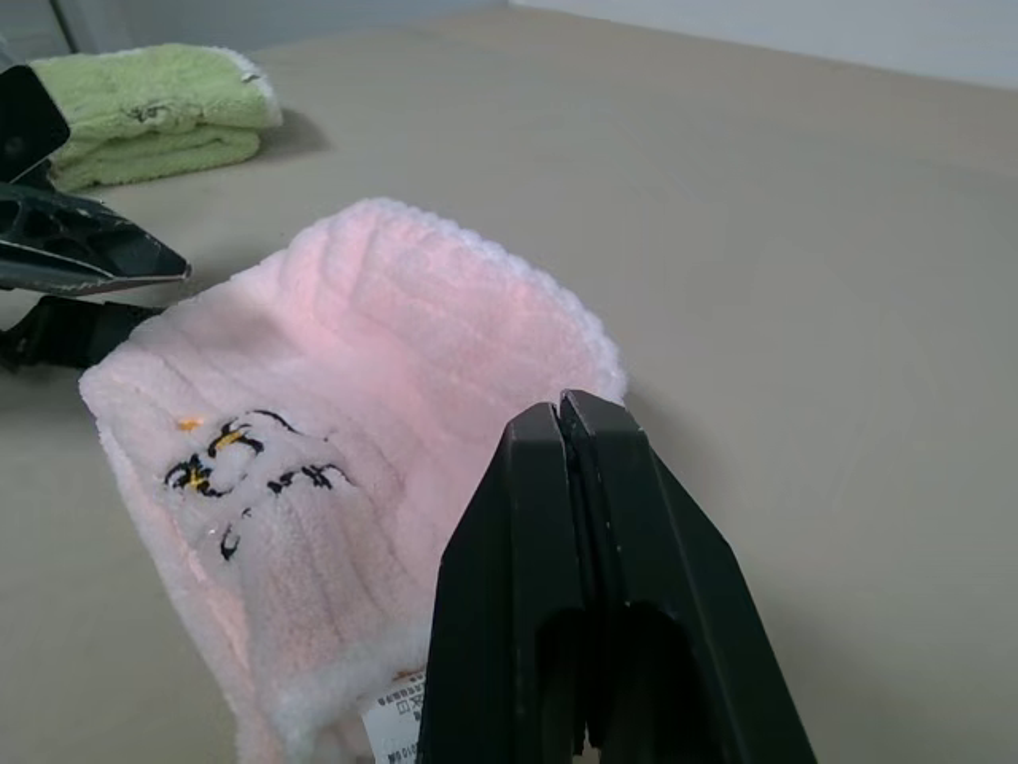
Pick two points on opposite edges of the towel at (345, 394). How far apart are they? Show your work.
Physical size ≈ 12.5 cm
Edge pixels: (183, 619), (465, 230)
Size in the image = √((465 - 183)² + (619 - 230)²) = 480 px
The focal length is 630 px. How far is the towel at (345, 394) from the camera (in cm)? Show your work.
Depth = focal length · physical size / size in the image = 630 · 12.5 / 480 = 16.4 cm
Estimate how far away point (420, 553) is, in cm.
13.2
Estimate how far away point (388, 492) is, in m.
0.147
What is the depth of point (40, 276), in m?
0.202
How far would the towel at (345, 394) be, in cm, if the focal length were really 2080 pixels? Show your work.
Depth = focal length · physical size / size in the image = 2080 · 12.5 / 480 = 54.2 cm
